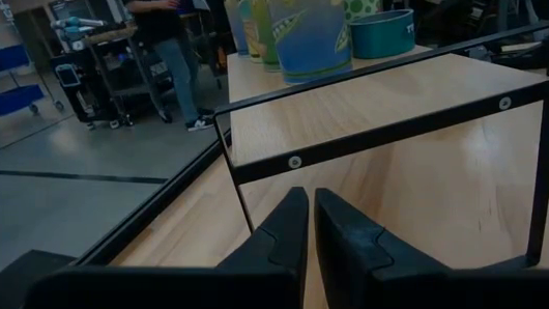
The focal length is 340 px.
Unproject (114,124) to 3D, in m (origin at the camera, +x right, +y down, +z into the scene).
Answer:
(-1.910, -0.354, 4.053)

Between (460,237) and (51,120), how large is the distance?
5.558 m

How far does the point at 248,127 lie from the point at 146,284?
8.07 inches

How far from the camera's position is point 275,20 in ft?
0.951

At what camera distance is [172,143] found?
3.162 meters

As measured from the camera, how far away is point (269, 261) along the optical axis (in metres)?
0.061

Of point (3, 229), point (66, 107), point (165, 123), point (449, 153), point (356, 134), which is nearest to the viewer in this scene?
point (356, 134)

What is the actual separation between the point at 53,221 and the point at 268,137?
2.625m

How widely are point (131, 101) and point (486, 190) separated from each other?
4204mm

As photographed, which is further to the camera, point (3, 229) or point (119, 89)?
point (119, 89)

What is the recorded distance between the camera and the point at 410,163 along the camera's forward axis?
0.412 metres

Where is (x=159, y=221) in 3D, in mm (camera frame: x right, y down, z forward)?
(-146, 84, 430)

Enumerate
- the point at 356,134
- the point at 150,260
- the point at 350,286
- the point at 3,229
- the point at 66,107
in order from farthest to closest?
1. the point at 66,107
2. the point at 3,229
3. the point at 150,260
4. the point at 356,134
5. the point at 350,286

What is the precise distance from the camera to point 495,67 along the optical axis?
22.9cm

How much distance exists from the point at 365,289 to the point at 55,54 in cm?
507.7

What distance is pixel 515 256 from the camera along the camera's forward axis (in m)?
0.262

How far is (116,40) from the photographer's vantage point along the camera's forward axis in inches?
147.43

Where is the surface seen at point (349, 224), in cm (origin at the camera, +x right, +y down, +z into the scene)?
(1.8, 1.6, 7.8)

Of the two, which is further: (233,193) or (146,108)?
(146,108)

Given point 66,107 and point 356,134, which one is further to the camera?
point 66,107

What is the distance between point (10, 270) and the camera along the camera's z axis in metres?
1.916

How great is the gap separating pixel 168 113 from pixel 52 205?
162.7 centimetres

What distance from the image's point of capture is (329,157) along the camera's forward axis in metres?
0.189
